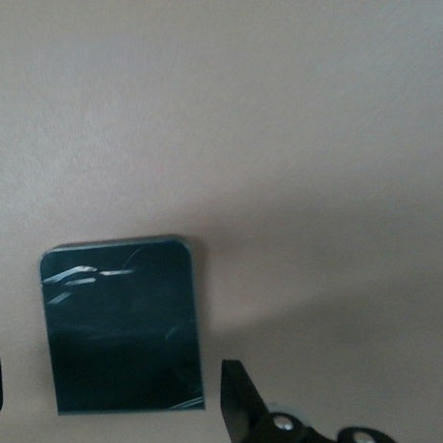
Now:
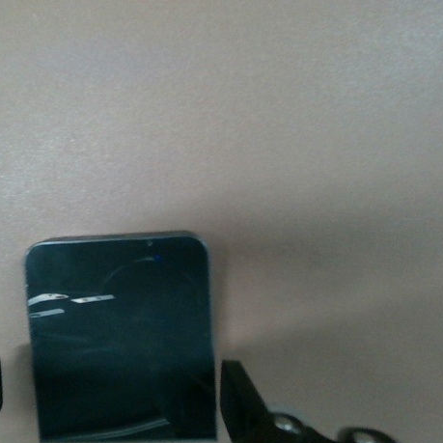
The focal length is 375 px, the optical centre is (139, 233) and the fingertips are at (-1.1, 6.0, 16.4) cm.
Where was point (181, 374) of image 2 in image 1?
[173, 355]
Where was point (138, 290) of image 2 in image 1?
[134, 286]
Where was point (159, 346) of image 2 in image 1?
[153, 332]
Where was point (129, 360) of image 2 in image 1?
[129, 344]
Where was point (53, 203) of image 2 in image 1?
[61, 213]
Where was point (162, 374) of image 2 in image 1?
[157, 355]
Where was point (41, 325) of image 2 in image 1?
[55, 316]
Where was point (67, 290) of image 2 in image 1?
[75, 287]
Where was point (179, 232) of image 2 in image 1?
[167, 235]
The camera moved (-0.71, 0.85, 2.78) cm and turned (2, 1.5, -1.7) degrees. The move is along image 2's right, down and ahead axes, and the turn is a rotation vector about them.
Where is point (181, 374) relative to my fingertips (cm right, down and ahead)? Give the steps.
Match in image 1: (173, 355)
Lens distortion: small
With the camera's turn undone = (173, 355) rotated by (-2, -1.5, 1.7) degrees = (160, 370)
Shift in x = 160 - 181 = -21 px
Pixels from centre = 160 - 139 = 21 px
Depth = (focal length * move right - pixels from centre * move ahead) / shift = (375 * (-0.71) - 21 * 2.78) / (-21) = (-266.25 - 58.38) / (-21) = -324.63 / (-21) = 15.5 cm
Right of the camera = (x - centre x) * depth / focal length = (181 - 139) * 15.5 / 375 = 1.7 cm
Down from the camera = (y - centre y) * depth / focal length = (374 - 233) * 15.5 / 375 = 5.8 cm
From the fingertips = (right, down, depth) - fingertips = (1.7, 5.8, 15.5) - (-1.1, 6.0, 16.4) = (2.8, -0.2, -0.9) cm
Between the fingers? maybe
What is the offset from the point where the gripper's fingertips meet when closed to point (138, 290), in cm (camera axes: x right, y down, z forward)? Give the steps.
Match in image 1: (134, 286)
Lens distortion: small
With the camera's turn undone = (134, 286) rotated by (-2, -1.5, 1.7) degrees = (122, 299)
Shift in x = 122 - 138 = -16 px
Pixels from centre = 122 - 139 = -17 px
Depth = (focal length * move right - pixels from centre * move ahead) / shift = (375 * (-0.71) - (-17) * 2.78) / (-16) = (-266.25 - (-47.26)) / (-16) = -218.99 / (-16) = 13.7 cm
Right of the camera = (x - centre x) * depth / focal length = (138 - 139) * 13.7 / 375 = 0.0 cm
Down from the camera = (y - centre y) * depth / focal length = (290 - 233) * 13.7 / 375 = 2.1 cm
From the fingertips = (right, down, depth) - fingertips = (0.0, 2.1, 13.7) - (-1.1, 6.0, 16.4) = (1.1, -3.9, -2.7) cm
Between the fingers? no
